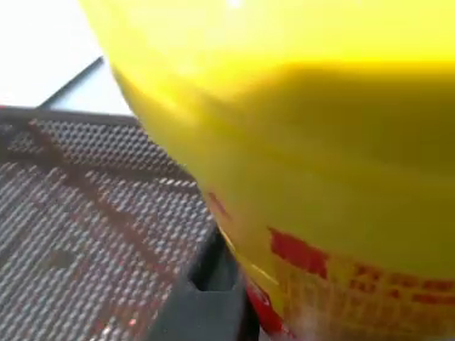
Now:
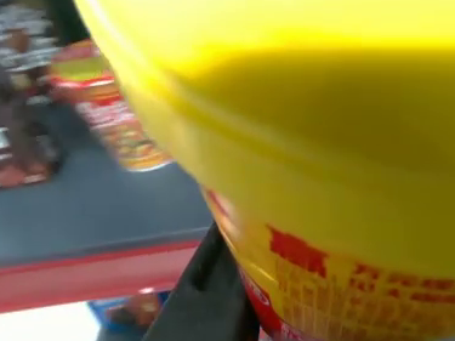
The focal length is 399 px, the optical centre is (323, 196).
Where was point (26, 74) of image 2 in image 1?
out of view
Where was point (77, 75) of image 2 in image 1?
out of view
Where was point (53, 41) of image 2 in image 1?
out of view
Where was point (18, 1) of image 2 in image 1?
out of view
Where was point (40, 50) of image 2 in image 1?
out of view
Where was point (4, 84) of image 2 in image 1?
out of view
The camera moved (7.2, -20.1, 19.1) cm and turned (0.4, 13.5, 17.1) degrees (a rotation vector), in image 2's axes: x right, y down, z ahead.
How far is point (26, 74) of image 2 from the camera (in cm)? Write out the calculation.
In image 1: out of view, so can't triangulate
Depth by eye ≈ 42.3 cm
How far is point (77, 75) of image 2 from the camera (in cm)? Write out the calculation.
In image 1: out of view, so can't triangulate
Depth by eye ≈ 29.7 cm
